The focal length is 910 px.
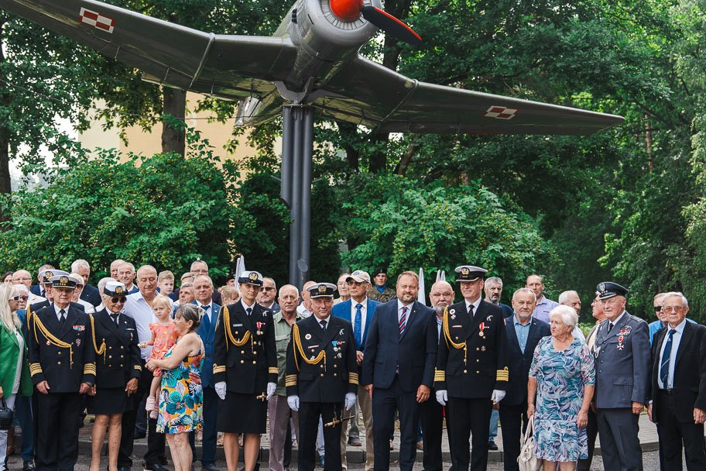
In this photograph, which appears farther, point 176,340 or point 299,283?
point 299,283

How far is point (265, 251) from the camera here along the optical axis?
17201 millimetres

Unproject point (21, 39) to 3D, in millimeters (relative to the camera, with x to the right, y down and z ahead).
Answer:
(-7260, -4294, 19975)

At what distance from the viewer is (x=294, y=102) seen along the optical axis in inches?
663

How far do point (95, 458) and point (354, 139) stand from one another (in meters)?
14.0

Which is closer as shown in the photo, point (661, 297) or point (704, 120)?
point (661, 297)

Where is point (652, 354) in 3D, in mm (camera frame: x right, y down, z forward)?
(2583, 1026, 7826)

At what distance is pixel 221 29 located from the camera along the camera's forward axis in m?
21.2

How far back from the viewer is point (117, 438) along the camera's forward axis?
869 centimetres

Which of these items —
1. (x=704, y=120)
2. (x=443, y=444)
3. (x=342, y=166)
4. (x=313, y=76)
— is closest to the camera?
(x=443, y=444)

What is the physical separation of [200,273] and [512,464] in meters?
4.25

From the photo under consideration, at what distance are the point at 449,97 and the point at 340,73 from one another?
10.2ft

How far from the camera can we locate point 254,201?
1626 centimetres

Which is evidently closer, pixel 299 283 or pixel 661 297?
pixel 661 297

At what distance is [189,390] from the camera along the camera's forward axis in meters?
8.08

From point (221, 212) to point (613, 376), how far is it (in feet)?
28.4

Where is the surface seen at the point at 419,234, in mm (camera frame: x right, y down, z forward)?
(1139, -19, 15456)

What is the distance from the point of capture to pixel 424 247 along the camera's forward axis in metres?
15.3

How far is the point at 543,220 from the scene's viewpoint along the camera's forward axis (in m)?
23.6

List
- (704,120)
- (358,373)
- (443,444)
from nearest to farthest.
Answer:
(358,373), (443,444), (704,120)

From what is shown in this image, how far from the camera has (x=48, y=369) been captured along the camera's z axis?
8509 millimetres

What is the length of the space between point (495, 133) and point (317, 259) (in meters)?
4.84

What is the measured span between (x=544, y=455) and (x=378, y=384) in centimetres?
166
